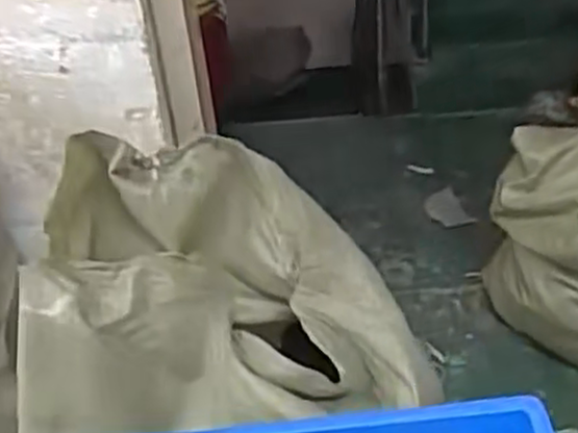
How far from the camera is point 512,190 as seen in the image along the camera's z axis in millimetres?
1629

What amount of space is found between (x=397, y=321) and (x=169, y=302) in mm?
269

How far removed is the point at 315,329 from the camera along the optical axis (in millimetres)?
886

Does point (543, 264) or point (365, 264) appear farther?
point (543, 264)

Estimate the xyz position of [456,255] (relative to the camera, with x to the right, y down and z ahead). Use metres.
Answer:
(0.480, 0.112, 2.194)

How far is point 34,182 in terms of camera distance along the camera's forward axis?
181.2 centimetres

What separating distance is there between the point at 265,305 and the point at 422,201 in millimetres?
1482

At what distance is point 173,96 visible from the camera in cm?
164.1

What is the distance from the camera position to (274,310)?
1.04 meters

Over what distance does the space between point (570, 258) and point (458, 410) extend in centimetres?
85.9

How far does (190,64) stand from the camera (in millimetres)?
1623

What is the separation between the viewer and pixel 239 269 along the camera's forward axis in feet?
3.27

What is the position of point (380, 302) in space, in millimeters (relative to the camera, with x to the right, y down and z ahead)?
(106, 99, 894)

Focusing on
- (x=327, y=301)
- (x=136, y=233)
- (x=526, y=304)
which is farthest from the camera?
(x=526, y=304)

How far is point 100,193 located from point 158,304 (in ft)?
0.53

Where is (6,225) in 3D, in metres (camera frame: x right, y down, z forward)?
(-0.611, 0.019, 1.767)

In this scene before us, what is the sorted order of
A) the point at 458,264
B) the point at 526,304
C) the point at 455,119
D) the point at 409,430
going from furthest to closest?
1. the point at 455,119
2. the point at 458,264
3. the point at 526,304
4. the point at 409,430

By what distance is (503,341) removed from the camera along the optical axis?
6.237ft

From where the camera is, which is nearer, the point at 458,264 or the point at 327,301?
the point at 327,301

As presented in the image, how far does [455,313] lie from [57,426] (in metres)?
1.31

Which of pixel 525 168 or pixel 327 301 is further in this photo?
pixel 525 168

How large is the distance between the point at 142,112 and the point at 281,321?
74.3cm

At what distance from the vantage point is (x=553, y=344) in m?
1.75
